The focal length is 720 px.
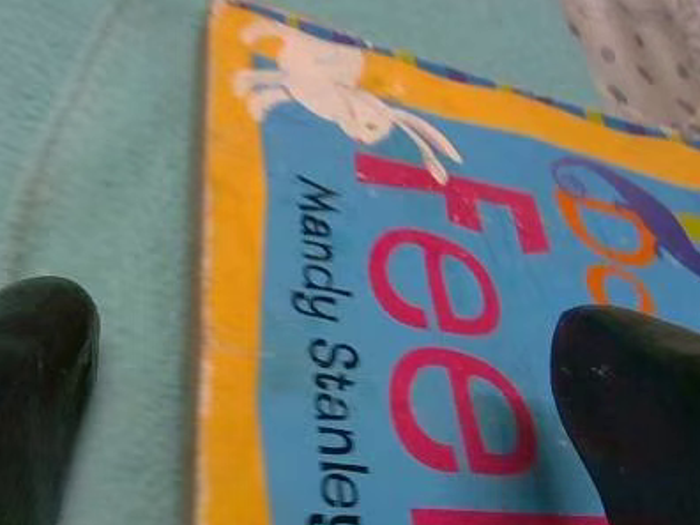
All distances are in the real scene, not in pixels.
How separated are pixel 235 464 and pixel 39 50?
0.306 ft

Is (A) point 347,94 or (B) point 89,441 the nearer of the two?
(B) point 89,441

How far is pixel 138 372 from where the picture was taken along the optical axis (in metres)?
0.102

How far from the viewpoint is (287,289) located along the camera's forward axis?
0.114 meters

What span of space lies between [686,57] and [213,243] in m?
0.221

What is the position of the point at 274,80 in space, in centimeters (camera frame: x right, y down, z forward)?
(-1.5, -3.7, 14.6)

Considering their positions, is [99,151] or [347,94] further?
[347,94]

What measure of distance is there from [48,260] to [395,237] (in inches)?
2.38

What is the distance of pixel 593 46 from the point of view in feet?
0.802

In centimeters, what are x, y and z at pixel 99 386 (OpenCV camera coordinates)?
(-3.6, 1.8, 9.9)

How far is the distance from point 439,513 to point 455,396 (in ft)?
0.067

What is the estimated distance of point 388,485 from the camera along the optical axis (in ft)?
0.329

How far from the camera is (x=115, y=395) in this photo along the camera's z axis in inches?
3.91

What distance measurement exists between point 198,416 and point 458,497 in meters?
0.040

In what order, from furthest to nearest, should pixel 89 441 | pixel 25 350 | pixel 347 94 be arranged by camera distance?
1. pixel 347 94
2. pixel 89 441
3. pixel 25 350

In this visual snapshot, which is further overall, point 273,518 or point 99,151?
point 99,151

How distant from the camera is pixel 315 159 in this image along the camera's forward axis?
13.6cm

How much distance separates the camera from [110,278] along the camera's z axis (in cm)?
10.8

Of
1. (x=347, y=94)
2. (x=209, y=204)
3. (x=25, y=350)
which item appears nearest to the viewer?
(x=25, y=350)

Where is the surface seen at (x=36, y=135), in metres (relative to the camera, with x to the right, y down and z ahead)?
(-0.055, -0.022, 0.121)

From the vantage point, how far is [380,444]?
0.104m

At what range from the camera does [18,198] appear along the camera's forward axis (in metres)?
0.110
